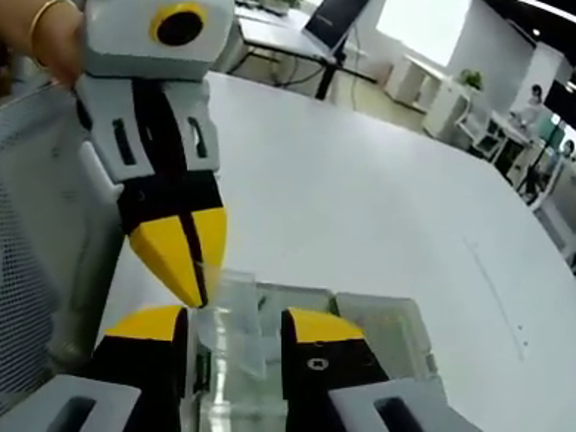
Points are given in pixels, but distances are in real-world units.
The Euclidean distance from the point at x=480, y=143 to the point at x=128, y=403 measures 3.743 m.
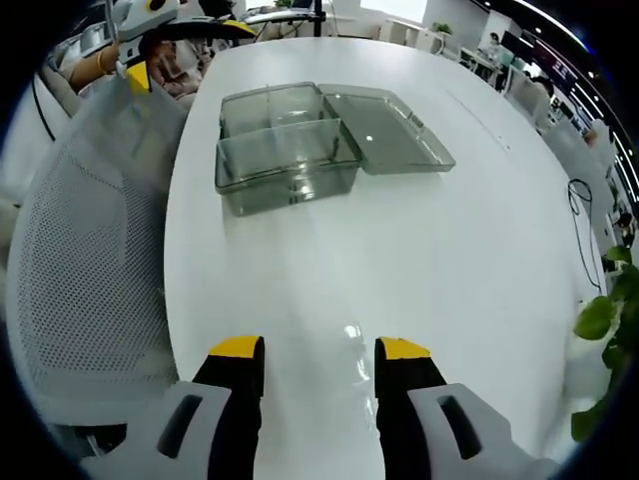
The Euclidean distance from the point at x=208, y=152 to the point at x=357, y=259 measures 0.211 m.
